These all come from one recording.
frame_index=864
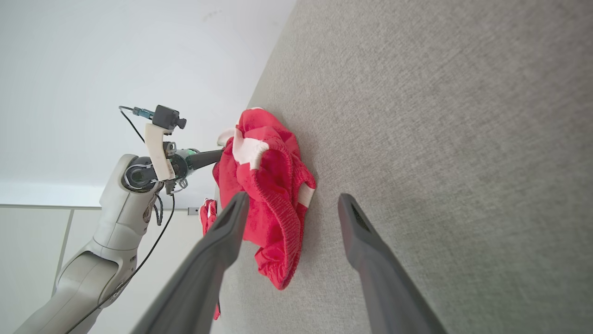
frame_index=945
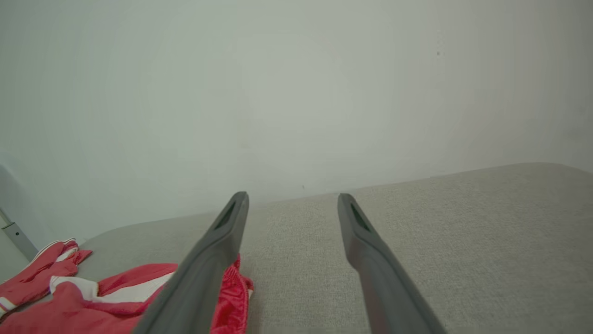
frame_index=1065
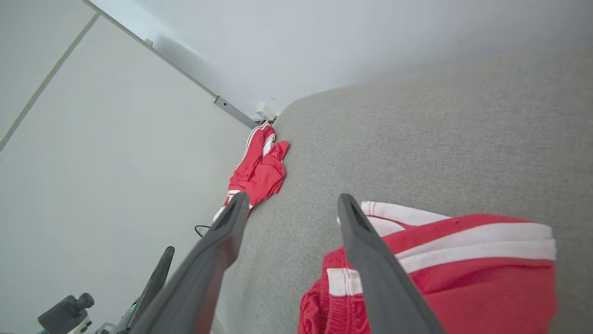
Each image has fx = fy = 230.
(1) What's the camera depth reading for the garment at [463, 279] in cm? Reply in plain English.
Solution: The camera sees the garment at [463, 279] at a depth of 13.3 cm.
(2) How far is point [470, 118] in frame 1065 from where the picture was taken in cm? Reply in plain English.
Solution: Point [470, 118] in frame 1065 appears at a camera distance of 22.7 cm.
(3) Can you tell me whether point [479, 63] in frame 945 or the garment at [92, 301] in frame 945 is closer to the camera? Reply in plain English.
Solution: From the camera's viewpoint, the closer of point [479, 63] in frame 945 and the garment at [92, 301] in frame 945 is the garment at [92, 301] in frame 945.
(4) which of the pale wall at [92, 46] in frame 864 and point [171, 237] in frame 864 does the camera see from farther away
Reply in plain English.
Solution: Comparing how far the pale wall at [92, 46] in frame 864 and point [171, 237] in frame 864 are from the camera, the farther is point [171, 237] in frame 864.
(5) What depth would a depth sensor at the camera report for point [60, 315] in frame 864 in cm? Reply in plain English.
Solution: Point [60, 315] in frame 864 sits 31.8 cm from the camera.
